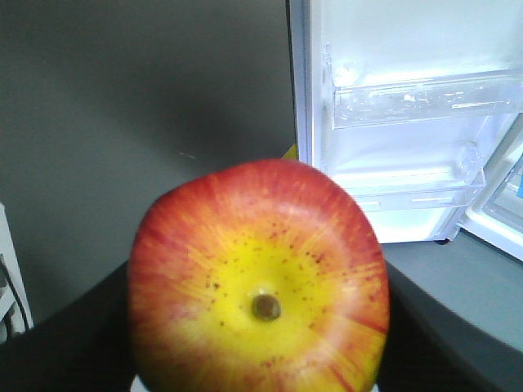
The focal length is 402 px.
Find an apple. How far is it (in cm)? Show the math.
Pixel: (257, 246)
Edges: (128, 275), (386, 275)
Apparent size = 386 − 128 = 258 px
Actual size ≈ 6.2 cm
Distance from the camera = focal length × actual size / apparent size = 402 × 6.2 / 258 = 9.7 cm
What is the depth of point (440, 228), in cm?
103.9
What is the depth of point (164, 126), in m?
1.529
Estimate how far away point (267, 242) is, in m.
0.096
